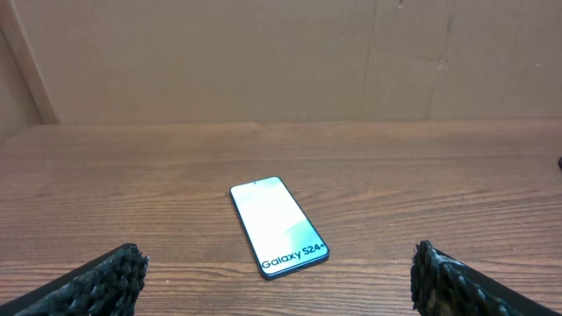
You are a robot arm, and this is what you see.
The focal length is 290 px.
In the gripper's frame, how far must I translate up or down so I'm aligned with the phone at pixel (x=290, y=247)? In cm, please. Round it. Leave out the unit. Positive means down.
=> 15
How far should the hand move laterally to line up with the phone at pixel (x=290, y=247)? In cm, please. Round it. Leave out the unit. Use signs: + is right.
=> 1
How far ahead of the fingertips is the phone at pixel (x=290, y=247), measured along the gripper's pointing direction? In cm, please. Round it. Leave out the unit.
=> 16
